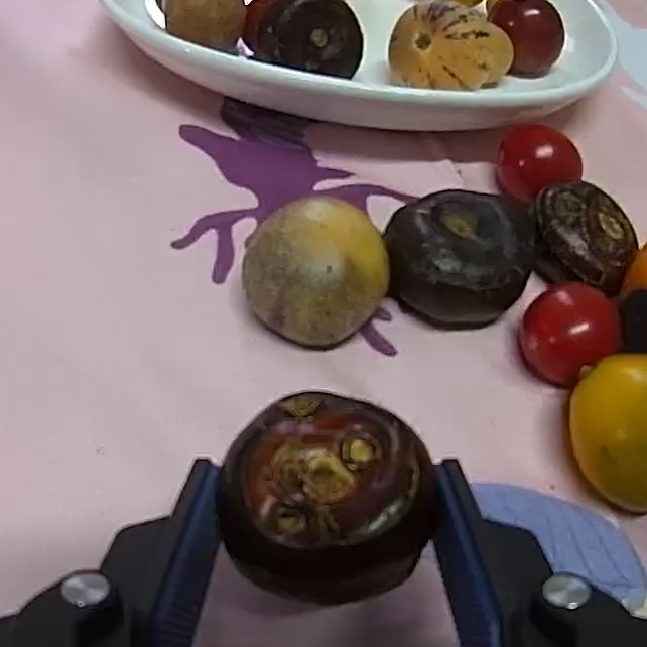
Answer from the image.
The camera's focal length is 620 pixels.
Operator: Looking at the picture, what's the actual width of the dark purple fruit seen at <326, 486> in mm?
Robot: 40 mm
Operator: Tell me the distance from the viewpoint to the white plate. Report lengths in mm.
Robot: 197 mm
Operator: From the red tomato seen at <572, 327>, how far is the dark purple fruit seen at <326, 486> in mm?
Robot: 93 mm
